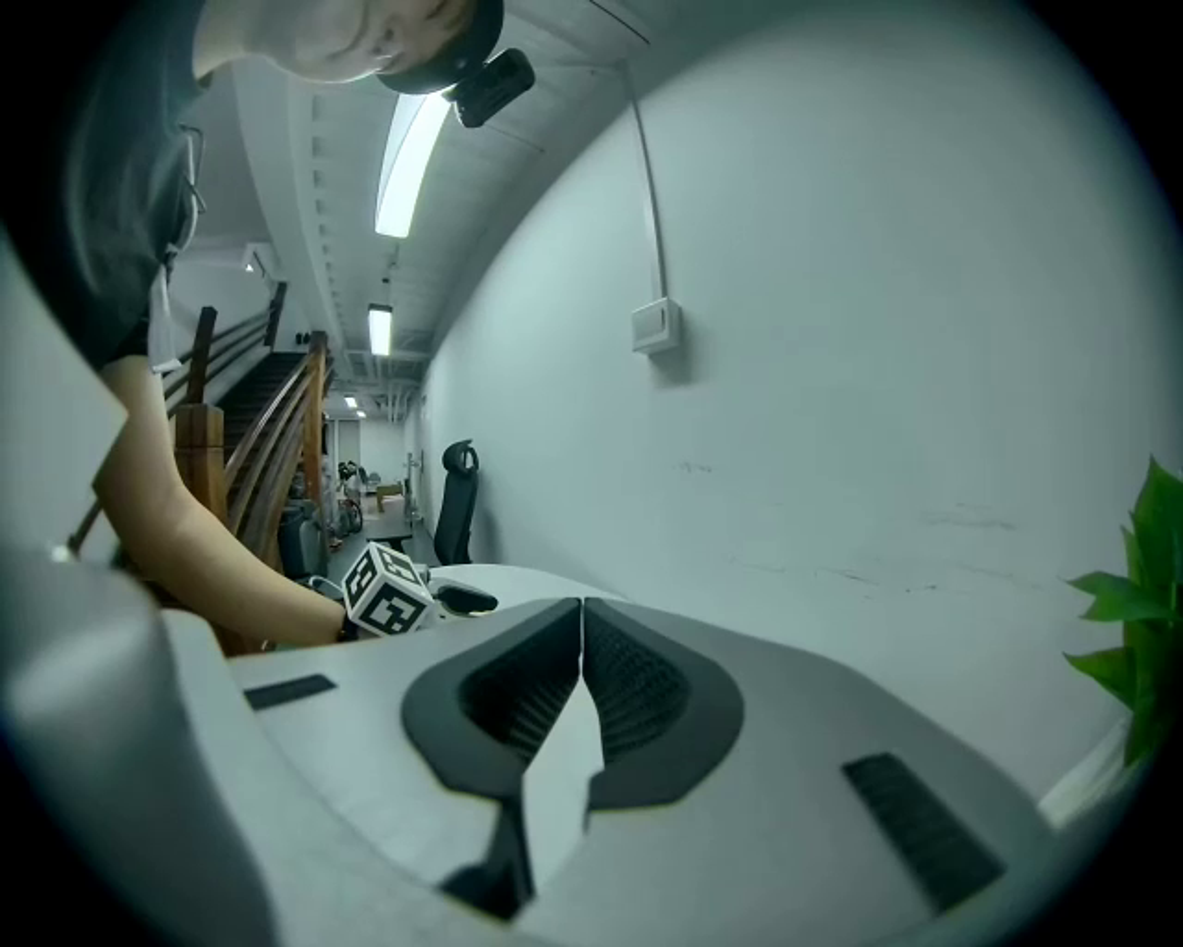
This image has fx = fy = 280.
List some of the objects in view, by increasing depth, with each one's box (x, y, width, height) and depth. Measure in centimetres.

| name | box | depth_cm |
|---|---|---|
| white wall switch box | [632, 298, 50, 57] | 46.4 |
| black office chair | [434, 440, 45, 126] | 121.8 |
| ceiling light | [368, 305, 26, 52] | 184.7 |

